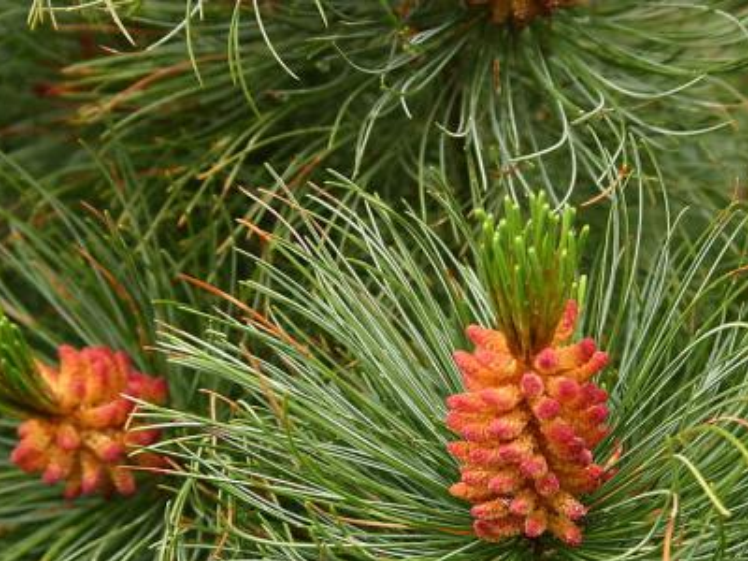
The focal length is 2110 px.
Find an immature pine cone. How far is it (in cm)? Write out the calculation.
Pixel: (528, 432)
Endpoints: (522, 533), (569, 302)
Apparent size = √((569 - 522)² + (533 - 302)²) = 236 px
True size ≈ 4.1 cm
Distance = focal length × true size / apparent size = 2110 × 4.1 / 236 = 36.7 cm
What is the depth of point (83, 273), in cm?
44.4
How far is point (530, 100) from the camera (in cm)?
46.0
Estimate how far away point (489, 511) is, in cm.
37.1
